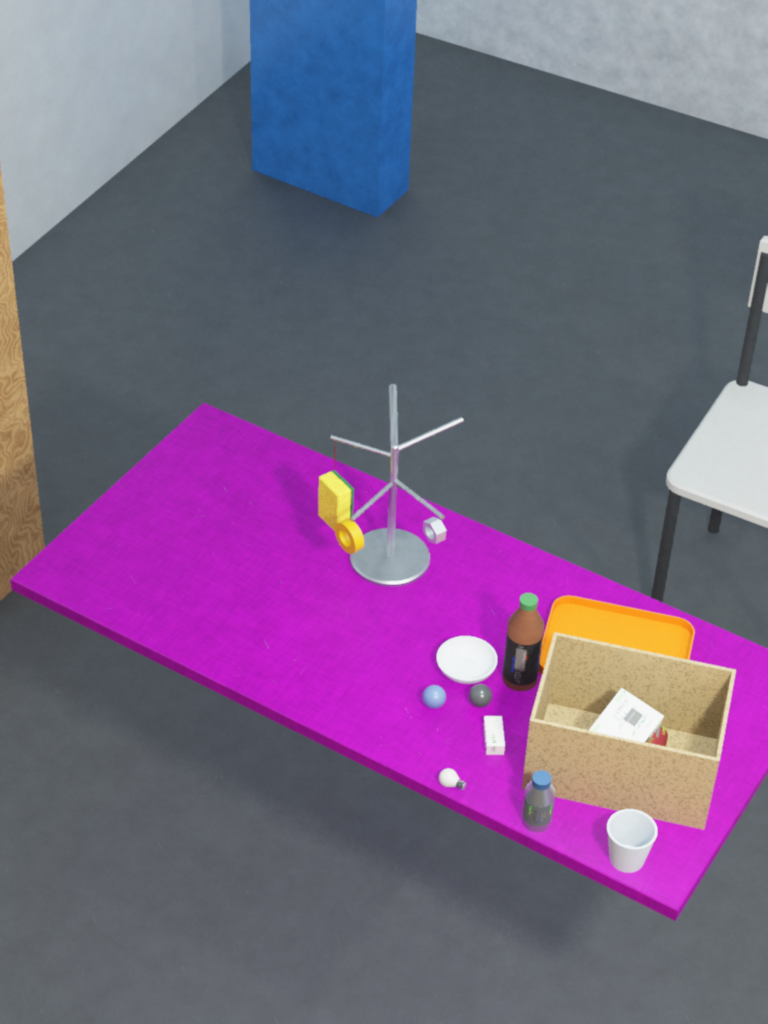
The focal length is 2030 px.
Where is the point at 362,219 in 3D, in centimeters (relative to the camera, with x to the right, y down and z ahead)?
(-6.2, -84.3, 583.4)

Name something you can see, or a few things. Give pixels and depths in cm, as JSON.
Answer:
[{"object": "bottle", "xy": [538, 802], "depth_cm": 318.8}]

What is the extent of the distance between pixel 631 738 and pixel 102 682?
5.260 feet

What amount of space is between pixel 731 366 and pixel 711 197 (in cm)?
79.6

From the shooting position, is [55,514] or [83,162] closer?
[55,514]

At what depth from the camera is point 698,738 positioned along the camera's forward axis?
3391 mm

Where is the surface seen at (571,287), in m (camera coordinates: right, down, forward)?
(0.521, -0.623, 5.624)

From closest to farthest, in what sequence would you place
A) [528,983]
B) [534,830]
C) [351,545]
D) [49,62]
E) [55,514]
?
[534,830] → [351,545] → [528,983] → [55,514] → [49,62]

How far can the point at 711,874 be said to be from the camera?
13.643ft

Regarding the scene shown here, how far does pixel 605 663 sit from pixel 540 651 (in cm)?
12.9

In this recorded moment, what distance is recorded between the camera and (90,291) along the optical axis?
18.184 ft

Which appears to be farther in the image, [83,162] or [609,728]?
[83,162]

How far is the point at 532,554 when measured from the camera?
3708 millimetres

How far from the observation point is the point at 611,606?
3.593m

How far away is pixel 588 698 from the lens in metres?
3.405

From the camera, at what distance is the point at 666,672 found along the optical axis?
331.7 cm

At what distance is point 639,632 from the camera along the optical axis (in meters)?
3.567

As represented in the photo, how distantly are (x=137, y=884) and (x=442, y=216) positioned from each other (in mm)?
2477
